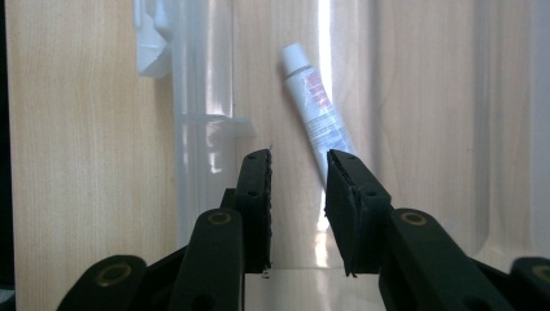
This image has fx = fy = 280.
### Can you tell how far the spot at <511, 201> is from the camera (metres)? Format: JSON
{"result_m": 0.196}

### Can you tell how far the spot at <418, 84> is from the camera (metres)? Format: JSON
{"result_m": 0.192}

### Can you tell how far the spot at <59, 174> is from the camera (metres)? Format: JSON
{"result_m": 0.188}

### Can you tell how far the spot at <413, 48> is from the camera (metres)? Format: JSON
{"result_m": 0.192}

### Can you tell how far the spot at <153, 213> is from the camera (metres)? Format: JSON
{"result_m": 0.189}

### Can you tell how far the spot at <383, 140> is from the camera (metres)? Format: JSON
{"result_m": 0.192}

